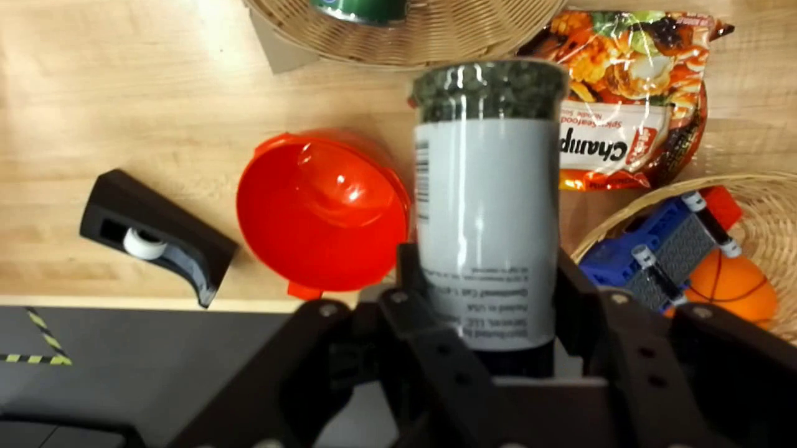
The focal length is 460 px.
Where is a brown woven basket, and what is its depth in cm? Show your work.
Position in the image: (455, 30)
Opposite edges: (276, 34), (535, 34)
Apparent size = 535 − 276 = 259 px
True size ≈ 17.0 cm
Depth = focal length × true size ÷ apparent size = 460 × 17.0 ÷ 259 = 30.2 cm
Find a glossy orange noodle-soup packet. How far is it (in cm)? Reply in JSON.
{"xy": [632, 55], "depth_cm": 30.0}
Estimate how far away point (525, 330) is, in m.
0.13
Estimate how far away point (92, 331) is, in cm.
185.7
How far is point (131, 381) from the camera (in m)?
1.99
